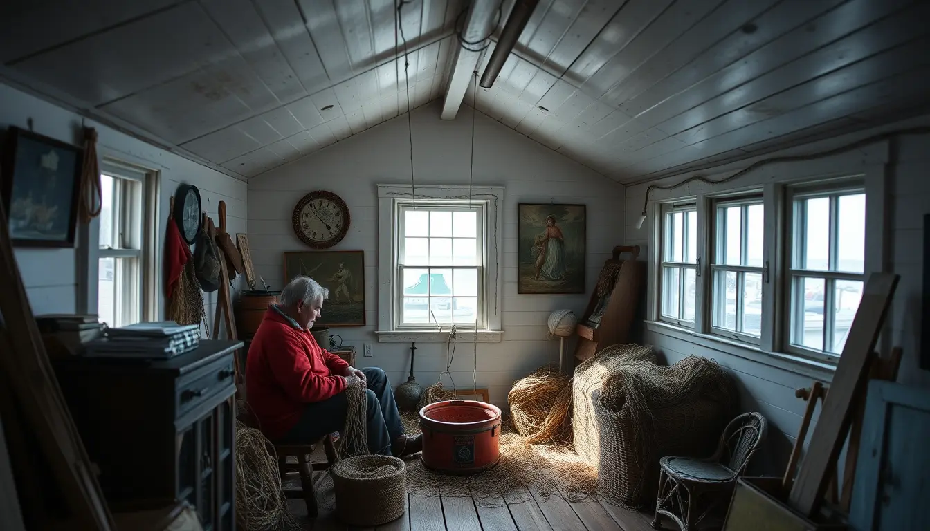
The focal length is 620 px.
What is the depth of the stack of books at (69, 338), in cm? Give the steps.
Edge pixels: (36, 324), (105, 324)
Physical span ≈ 21.9 cm
Span in pixels = 105 − 36 = 69 px
Distance from the camera = focal length × physical span / span in pixels = 620 × 21.9 / 69 = 196.8 cm
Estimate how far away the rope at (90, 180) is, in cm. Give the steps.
Edge pixels: (91, 127), (90, 220)
Physical span ≈ 37.9 cm
Span in pixels = √((91 − 90)² + (220 − 127)²) = 93 px
Distance from the camera = focal length × physical span / span in pixels = 620 × 37.9 / 93 = 252.7 cm
